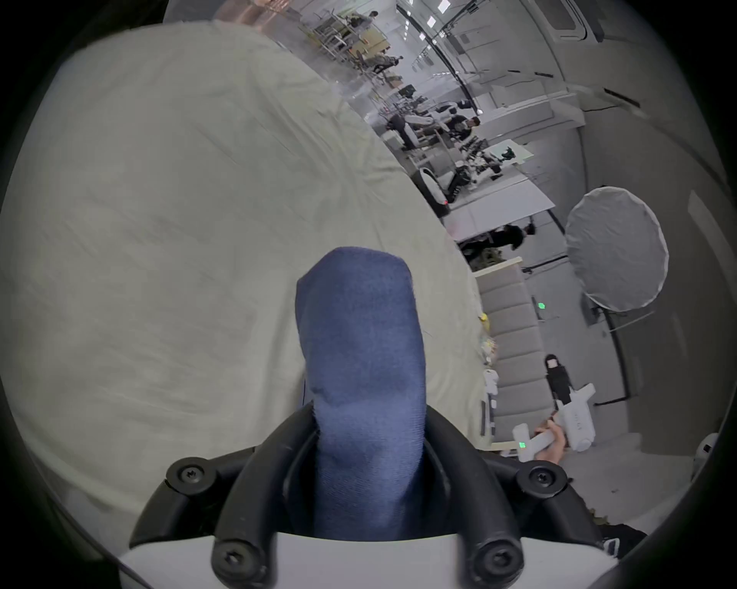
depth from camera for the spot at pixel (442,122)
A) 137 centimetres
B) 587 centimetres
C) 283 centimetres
C) 283 centimetres
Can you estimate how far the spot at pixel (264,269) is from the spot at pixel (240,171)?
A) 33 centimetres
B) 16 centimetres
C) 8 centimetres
B) 16 centimetres
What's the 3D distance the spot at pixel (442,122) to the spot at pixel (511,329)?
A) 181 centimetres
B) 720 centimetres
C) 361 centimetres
C) 361 centimetres
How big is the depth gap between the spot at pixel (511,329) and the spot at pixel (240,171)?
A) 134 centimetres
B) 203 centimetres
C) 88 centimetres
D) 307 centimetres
C) 88 centimetres
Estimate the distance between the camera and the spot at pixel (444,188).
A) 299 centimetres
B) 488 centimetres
A) 299 centimetres
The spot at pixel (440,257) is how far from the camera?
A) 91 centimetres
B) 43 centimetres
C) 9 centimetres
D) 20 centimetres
A) 91 centimetres
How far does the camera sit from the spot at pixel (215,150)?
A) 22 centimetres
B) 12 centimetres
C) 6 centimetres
A) 22 centimetres
